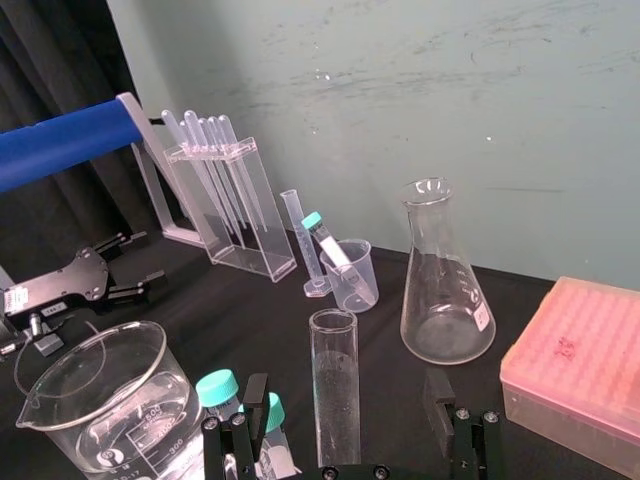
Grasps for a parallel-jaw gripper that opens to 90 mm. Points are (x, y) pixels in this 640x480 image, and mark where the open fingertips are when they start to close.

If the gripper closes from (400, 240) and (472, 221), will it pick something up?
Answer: Yes

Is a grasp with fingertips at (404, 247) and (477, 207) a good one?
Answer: Yes

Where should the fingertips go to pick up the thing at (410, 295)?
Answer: [[392, 237], [471, 226]]

